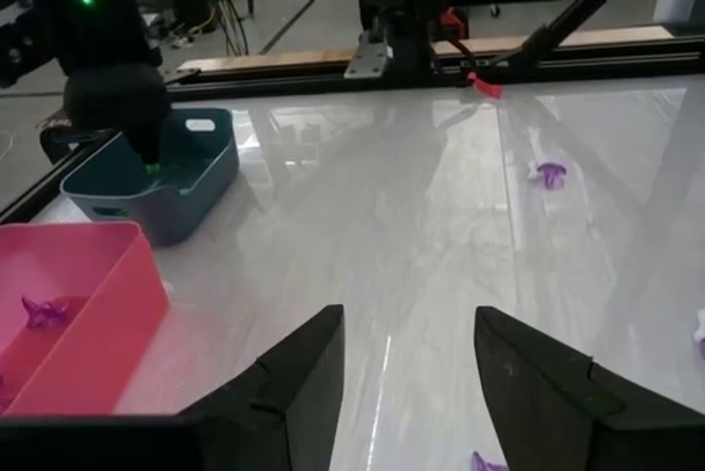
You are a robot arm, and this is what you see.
The distance from the gripper fingertips to the teal bin at (167, 198) is what? [cm]
29.7
What forward distance along the approach axis separates the fingertips from the pink bin at (79, 266)? [cm]
20.0
Which way is the pink bin at (79, 266), left or right of the gripper jaws?
left
